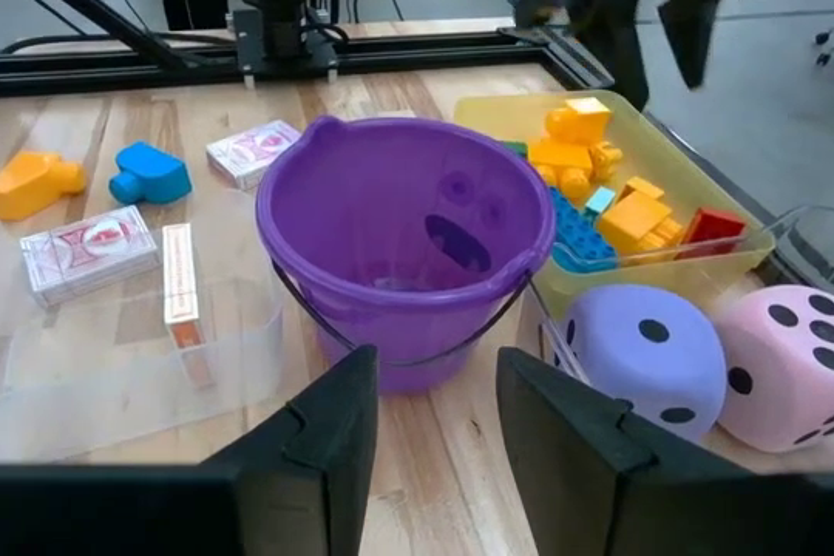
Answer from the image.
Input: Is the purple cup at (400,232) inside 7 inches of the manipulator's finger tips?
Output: no
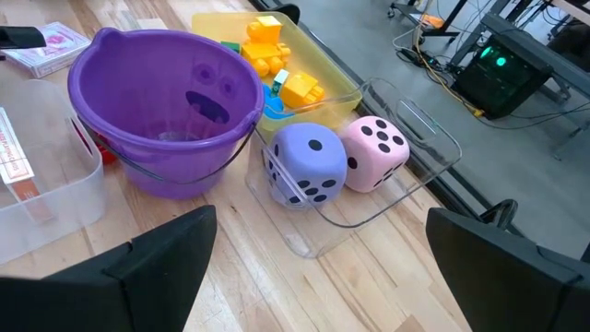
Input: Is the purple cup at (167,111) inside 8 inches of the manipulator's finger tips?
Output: no
